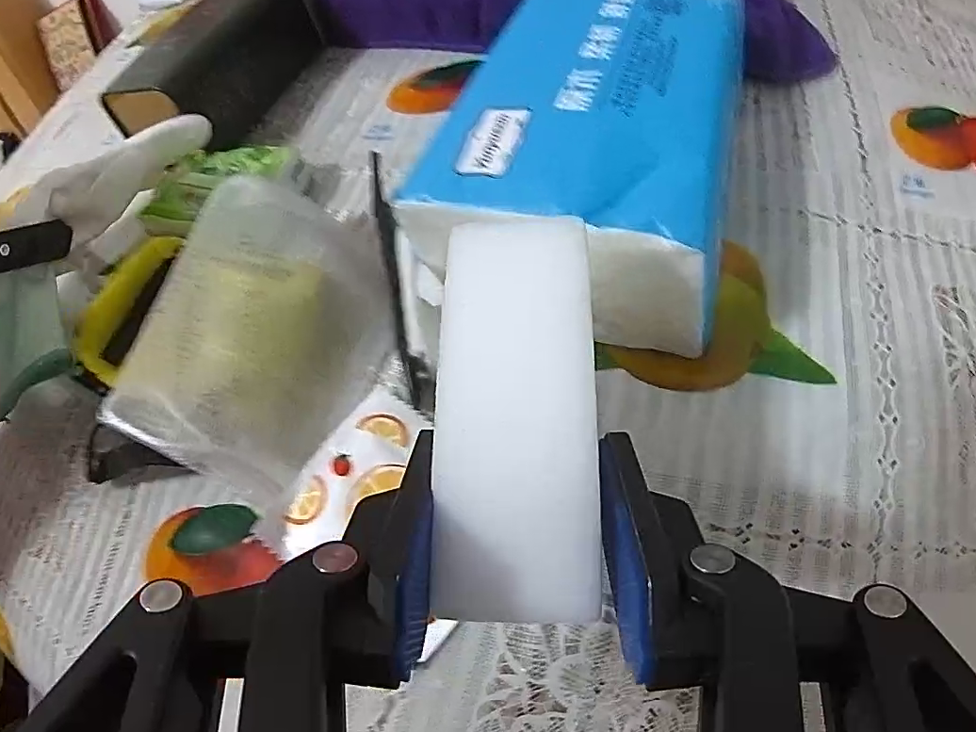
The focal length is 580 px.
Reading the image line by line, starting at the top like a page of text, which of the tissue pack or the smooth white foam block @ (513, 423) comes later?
The smooth white foam block.
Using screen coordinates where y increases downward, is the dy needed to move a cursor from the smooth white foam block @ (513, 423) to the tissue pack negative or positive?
Negative.
